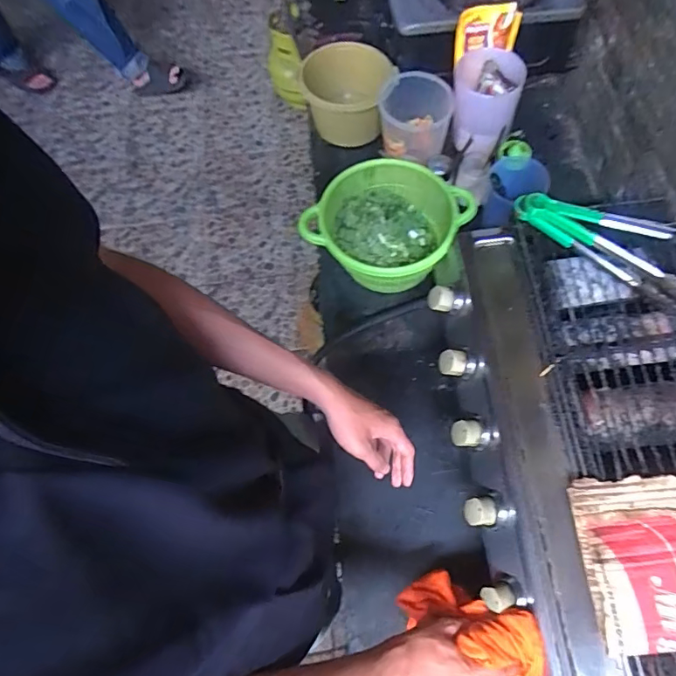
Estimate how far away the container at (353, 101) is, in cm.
109.0
